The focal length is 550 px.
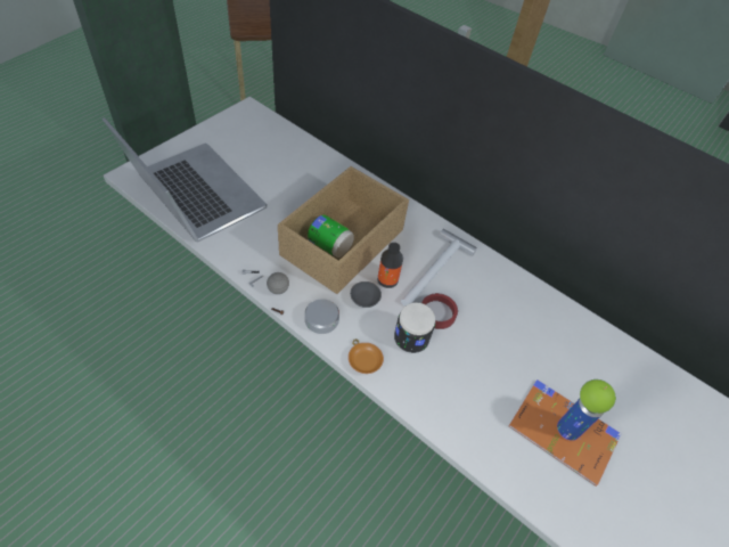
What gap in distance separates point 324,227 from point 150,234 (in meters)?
1.360

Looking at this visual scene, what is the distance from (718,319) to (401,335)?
79.0cm

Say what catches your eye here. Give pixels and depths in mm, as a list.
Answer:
- can (321, 316): 1314 mm
- bowl (366, 358): 1288 mm
- book (547, 437): 1200 mm

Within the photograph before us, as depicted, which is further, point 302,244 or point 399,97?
point 399,97

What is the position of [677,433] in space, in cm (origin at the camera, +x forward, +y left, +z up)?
(124.2, -71.1, -36.4)

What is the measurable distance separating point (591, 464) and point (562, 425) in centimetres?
9.8

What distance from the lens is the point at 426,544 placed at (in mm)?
1774

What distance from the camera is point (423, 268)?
4.848 feet

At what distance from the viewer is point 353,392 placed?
208.1 cm

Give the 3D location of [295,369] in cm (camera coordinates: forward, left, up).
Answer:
(211.9, 26.8, -37.4)

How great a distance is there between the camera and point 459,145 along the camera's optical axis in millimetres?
1562

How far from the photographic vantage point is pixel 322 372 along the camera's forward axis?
2123mm

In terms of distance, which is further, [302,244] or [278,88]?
[278,88]

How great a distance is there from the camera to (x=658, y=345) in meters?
1.512

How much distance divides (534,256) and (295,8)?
1048 millimetres

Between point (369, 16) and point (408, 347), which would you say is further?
point (369, 16)

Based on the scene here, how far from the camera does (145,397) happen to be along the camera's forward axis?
2.000 m

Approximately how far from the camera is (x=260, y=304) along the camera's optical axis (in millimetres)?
1373
